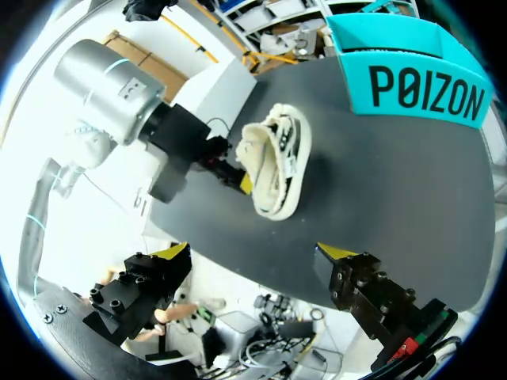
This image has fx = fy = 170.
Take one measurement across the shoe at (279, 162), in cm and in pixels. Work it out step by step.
Physical size ~ 13.6 cm
Endpoints: (236, 152), (305, 168)
Size in the image = sqrt((305 - 236)**2 + (168 - 152)**2) = 71 px
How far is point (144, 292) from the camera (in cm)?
5.1
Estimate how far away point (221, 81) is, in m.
0.44
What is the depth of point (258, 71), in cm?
190.9
